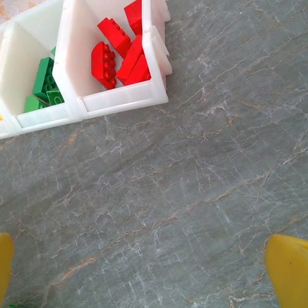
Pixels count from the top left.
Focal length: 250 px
(1) Which one is farther, camera-wise: the surface at (87, 236) or the surface at (212, 224)? Tell me briefly.
Solution: The surface at (87, 236), I'd say.
(2) Quick one: depth of the tray at (118, 103)? Tell me briefly.
Solution: 29.9 cm from the camera.
(3) Work out how far the surface at (237, 138) is from the camera's viewpoint. Tell me briefly.
Solution: Close to 26.9 cm.
(4) How far does the camera sit from the surface at (231, 127)? Tell me briefly.
Solution: 27.4 cm.
(5) Which is more close to camera, the surface at (46, 225) or the surface at (124, 268)? Tell me briefly.
Solution: The surface at (124, 268), by the look of it.
(6) Find the distance between the surface at (197, 239) and the camera. Tell me briefly.
Solution: 25.5 cm.
